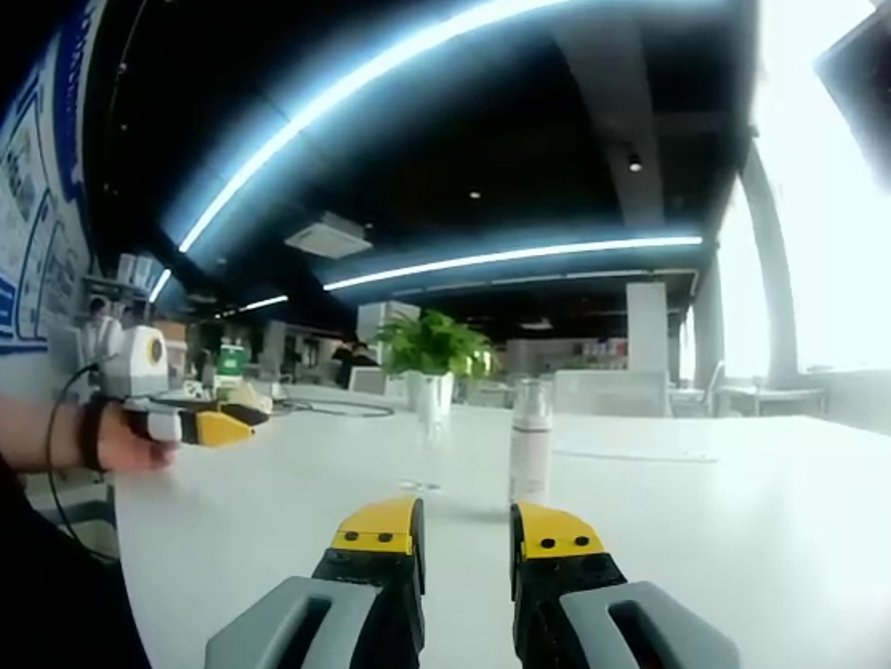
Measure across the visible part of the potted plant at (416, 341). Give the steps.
Physical size: about 25.7 cm
Endpoints: (393, 319), (454, 378)
Size in pixels = sqrt((454 - 393)^2 + (378 - 319)^2) = 85 px
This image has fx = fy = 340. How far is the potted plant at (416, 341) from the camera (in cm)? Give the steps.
Distance = focal length * physical size / size in pixels = 340 * 25.7 / 85 = 102.8 cm
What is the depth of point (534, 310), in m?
5.657
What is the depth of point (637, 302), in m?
5.141
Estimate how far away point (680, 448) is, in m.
0.521
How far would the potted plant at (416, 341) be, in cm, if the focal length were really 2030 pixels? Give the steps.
Distance = focal length * physical size / size in pixels = 2030 * 25.7 / 85 = 613.8 cm
